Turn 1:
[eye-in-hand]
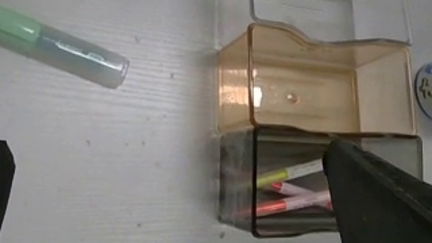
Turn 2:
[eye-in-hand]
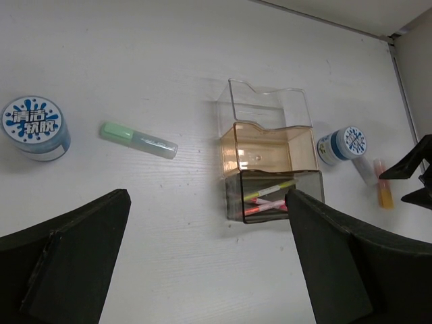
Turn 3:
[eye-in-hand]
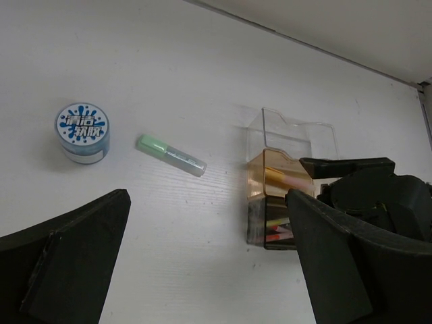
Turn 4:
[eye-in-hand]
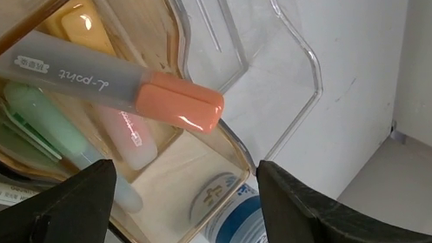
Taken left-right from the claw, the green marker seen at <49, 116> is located 6.5 cm left.
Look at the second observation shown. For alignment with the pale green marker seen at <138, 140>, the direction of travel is left.
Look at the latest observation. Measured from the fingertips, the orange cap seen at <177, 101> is 3.0 cm away.
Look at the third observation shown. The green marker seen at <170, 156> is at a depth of 42.4 cm.
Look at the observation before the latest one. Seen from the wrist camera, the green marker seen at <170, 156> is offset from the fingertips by 6.9 cm left.
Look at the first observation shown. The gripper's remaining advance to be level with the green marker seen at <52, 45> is 19.3 cm.
